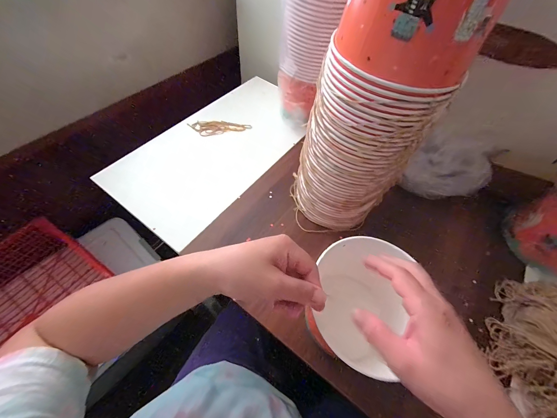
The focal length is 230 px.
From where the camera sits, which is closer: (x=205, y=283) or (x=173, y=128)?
(x=205, y=283)

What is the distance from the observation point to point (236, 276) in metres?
0.212

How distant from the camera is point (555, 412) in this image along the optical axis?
326 millimetres

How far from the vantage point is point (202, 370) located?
473 mm

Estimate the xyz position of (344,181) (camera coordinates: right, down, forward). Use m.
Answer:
(0.107, -0.044, 0.378)

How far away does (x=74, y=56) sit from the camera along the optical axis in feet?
2.092

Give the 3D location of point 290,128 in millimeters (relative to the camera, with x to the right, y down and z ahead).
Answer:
(35, -230, 666)

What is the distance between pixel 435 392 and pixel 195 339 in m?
0.500

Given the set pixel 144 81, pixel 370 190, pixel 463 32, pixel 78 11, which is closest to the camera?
pixel 463 32

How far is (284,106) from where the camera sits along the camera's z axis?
62.1 cm

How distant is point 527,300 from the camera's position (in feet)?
1.292

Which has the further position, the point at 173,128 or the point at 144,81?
the point at 144,81

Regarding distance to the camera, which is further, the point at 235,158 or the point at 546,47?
the point at 235,158

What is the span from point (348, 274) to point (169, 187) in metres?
0.523

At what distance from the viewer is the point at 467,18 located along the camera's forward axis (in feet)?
0.656

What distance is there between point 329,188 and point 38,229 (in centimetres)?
84.3

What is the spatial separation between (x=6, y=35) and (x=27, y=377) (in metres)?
0.640

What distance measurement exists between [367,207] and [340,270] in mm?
129

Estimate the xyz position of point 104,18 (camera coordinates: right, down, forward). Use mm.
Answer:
(-483, -530, 652)

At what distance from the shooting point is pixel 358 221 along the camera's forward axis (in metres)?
0.475

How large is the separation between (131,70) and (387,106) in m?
0.920

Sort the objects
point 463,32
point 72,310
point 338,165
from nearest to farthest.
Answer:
point 463,32
point 72,310
point 338,165

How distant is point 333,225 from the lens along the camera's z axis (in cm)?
47.5
